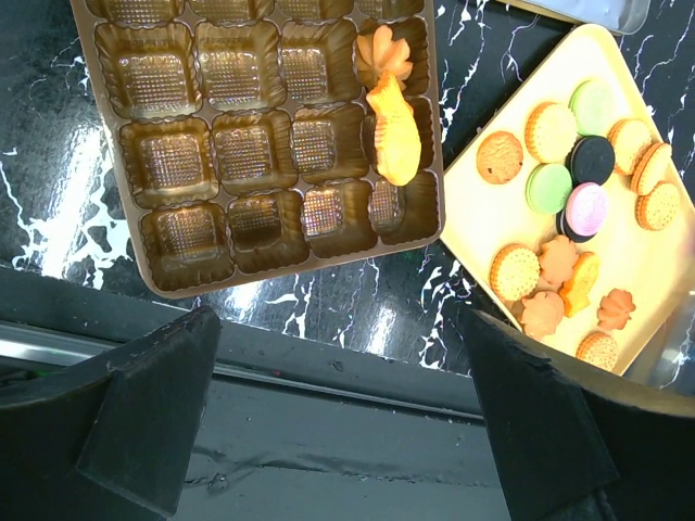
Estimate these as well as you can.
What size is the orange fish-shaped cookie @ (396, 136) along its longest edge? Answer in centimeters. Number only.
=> 6.5
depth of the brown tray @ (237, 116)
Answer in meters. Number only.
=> 0.250
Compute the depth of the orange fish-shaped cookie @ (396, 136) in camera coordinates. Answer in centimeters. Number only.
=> 23.7
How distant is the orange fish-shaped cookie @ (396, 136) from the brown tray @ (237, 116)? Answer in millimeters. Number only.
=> 95
